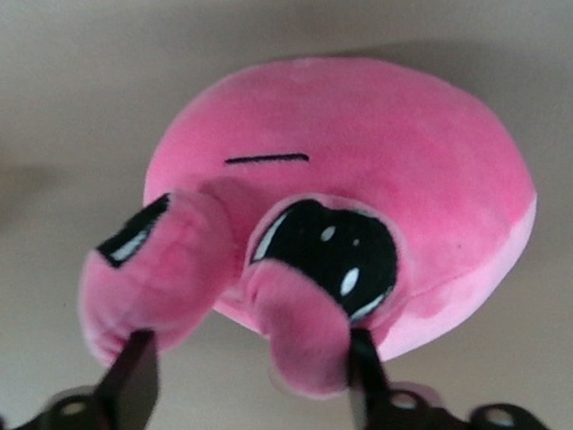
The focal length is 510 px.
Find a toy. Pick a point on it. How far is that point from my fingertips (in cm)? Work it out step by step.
Where the fingertips would meet: pixel (251, 352), depth: about 16.4 cm
Toy: pixel (328, 196), depth: about 17.1 cm
Ahead = object depth - fingertip depth = 17.1 - 16.4 = 0.7 cm
Right of the fingertips: about 2.6 cm
Down from the fingertips: about -5.1 cm
Distance = sqrt(ahead^2 + right^2 + down^2) = sqrt(0.7^2 + 2.6^2 + (-5.1)^2) = 5.8 cm
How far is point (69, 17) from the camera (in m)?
0.330
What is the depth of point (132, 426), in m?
0.130
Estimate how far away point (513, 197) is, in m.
0.205
